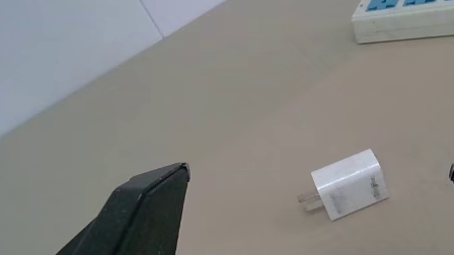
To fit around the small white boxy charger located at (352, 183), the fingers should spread 3.5 cm.
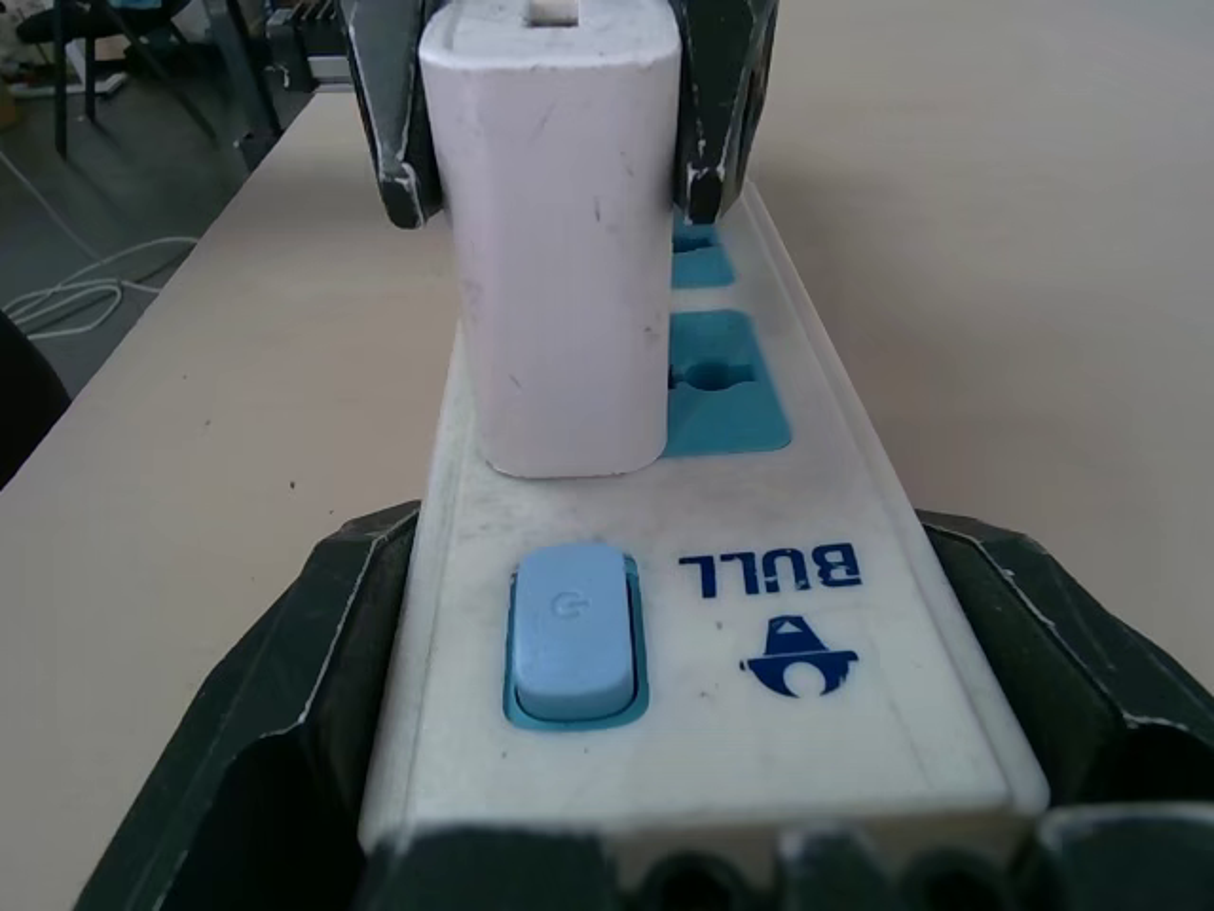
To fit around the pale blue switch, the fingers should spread 1.1 cm.
